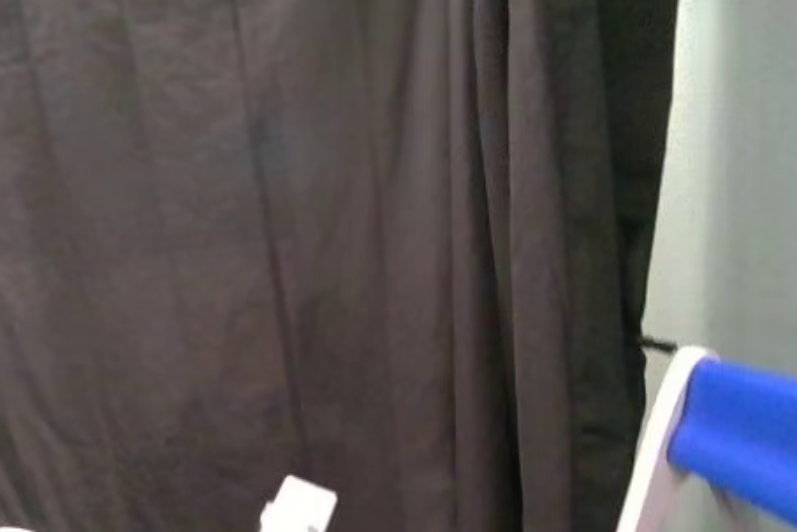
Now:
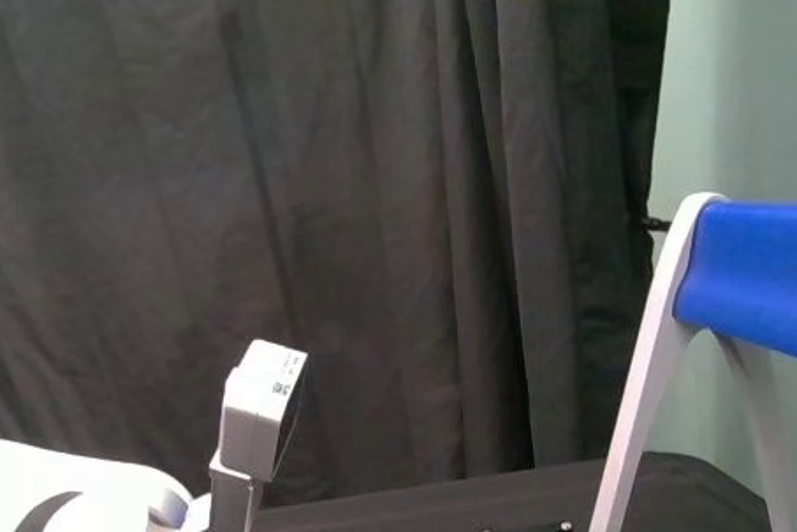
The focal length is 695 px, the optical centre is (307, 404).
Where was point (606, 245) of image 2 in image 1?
[602, 366]
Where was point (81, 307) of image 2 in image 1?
[90, 378]
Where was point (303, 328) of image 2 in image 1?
[305, 415]
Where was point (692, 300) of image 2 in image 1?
[685, 448]
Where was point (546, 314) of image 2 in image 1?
[543, 427]
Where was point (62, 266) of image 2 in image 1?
[75, 338]
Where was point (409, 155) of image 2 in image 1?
[418, 262]
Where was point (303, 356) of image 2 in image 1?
[334, 499]
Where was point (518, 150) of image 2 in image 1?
[523, 272]
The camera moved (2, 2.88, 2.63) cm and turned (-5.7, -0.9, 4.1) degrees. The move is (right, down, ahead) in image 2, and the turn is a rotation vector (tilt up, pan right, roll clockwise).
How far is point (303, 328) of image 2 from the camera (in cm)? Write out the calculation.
In image 1: (305, 415)
Lens distortion: small
With the camera's turn undone = (305, 415) rotated by (5.7, 0.9, -4.1) degrees = (314, 346)
Disparity in y = 346 - 328 = 18 px
Pixels from centre = 346 - 404 = -58 px
Depth = (focal length × move down - pixels from centre × move ahead) / disparity = (695 × 2.88 - (-58) × 2.63) / 18 = (2001.6 - (-152.54)) / 18 = 2154.14 / 18 = 119.7 cm
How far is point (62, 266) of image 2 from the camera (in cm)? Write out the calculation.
In image 1: (75, 338)
Lens distortion: small
With the camera's turn undone = (75, 338) rotated by (5.7, 0.9, -4.1) degrees = (77, 285)
Disparity in y = 285 - 266 = 19 px
Pixels from centre = 285 - 404 = -119 px
Depth = (focal length × move down - pixels from centre × move ahead) / disparity = (695 × 2.88 - (-119) × 2.63) / 19 = (2001.6 - (-312.97)) / 19 = 2314.57 / 19 = 121.8 cm
